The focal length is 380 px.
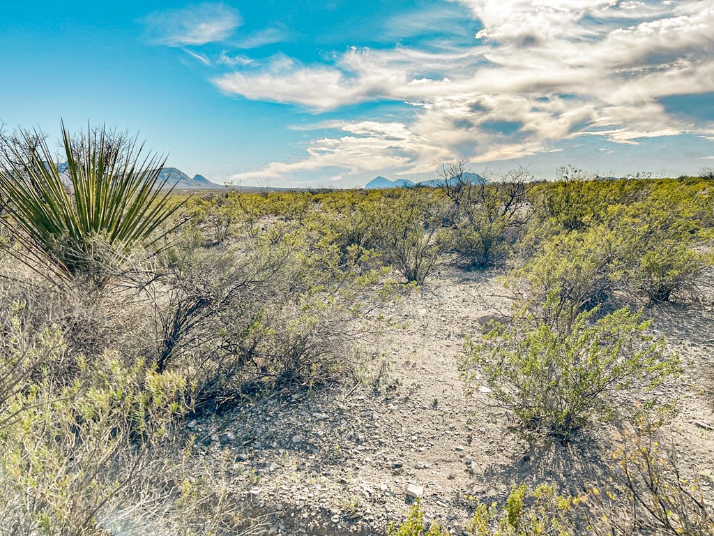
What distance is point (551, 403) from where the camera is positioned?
3.62 meters

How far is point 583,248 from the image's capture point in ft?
22.2

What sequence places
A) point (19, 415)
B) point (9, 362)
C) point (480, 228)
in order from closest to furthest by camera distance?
1. point (19, 415)
2. point (9, 362)
3. point (480, 228)

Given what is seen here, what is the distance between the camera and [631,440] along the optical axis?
3.01 meters

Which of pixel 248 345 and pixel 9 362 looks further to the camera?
pixel 248 345

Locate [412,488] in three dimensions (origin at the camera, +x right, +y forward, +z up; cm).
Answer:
(45, 306, -177)

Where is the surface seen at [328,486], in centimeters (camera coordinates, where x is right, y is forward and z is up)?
(-23, 311, -178)

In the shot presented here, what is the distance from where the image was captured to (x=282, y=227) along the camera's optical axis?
9.23m

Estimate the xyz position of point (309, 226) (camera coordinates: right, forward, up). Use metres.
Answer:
(-1.11, 8.98, 0.98)

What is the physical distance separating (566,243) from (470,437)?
5257mm

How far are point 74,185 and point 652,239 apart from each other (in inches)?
380

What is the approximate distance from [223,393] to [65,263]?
88.9 inches

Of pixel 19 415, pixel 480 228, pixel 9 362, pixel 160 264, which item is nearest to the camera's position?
pixel 19 415

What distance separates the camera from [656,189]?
51.9 ft

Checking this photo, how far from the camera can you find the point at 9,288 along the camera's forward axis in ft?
12.4

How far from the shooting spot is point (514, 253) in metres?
10.3

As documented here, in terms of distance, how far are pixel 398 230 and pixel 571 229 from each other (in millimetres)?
5812

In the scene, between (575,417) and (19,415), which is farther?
(575,417)

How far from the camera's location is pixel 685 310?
640cm

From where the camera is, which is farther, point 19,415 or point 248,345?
point 248,345

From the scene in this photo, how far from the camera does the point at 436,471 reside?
326 centimetres

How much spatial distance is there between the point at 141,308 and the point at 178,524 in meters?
2.51

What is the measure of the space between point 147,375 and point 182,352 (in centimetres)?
151
